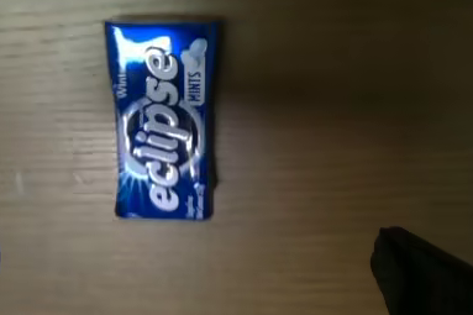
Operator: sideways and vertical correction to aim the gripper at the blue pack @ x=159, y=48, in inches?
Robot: Left by 0 inches, then up by 1 inch
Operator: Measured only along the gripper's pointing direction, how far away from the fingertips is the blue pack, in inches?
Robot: 2 inches
